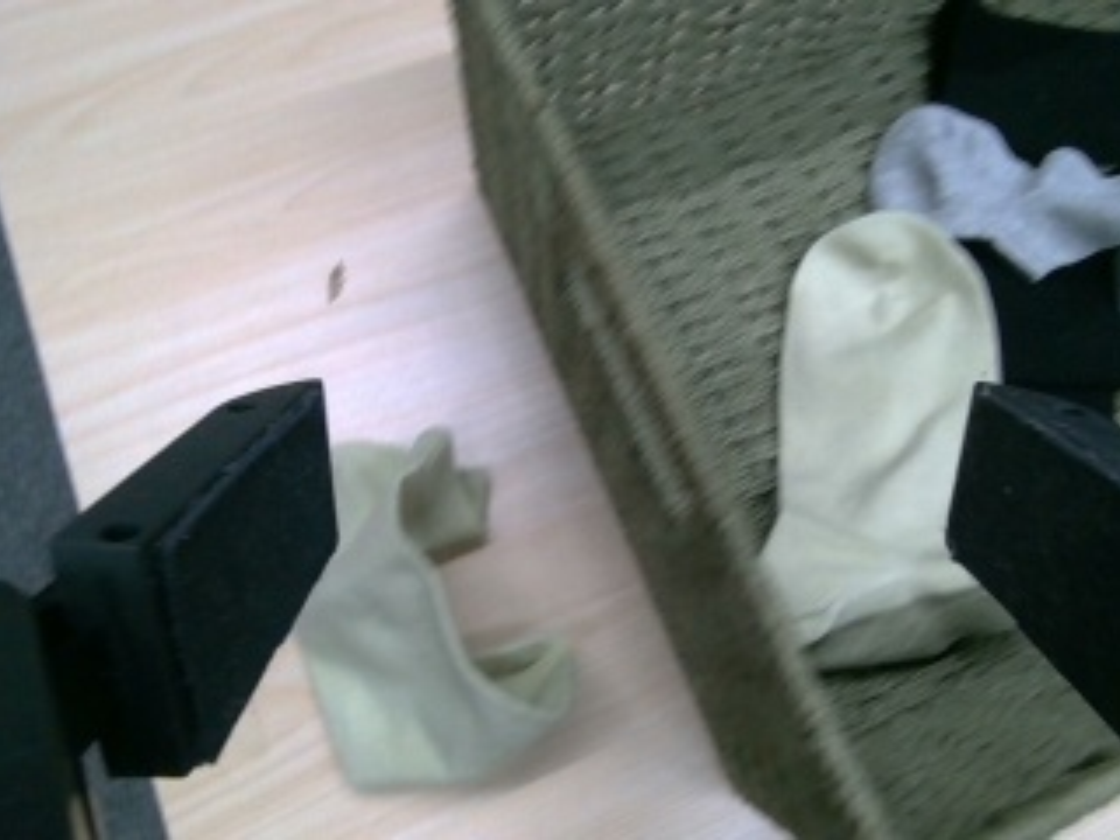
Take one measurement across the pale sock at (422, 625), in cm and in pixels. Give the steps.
Actual span ≈ 12.4 cm
Edge pixels: (353, 445), (482, 778)
Span in the image = √((482 - 353)² + (778 - 445)²) = 357 px
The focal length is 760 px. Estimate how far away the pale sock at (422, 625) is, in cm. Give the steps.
Depth = focal length · actual span / span in the image = 760 · 12.4 / 357 = 26.4 cm
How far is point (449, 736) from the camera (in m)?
0.250
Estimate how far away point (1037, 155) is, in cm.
32.2
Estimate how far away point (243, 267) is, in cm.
29.7
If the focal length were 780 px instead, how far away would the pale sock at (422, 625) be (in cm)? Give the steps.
Depth = focal length · actual span / span in the image = 780 · 12.4 / 357 = 27.1 cm
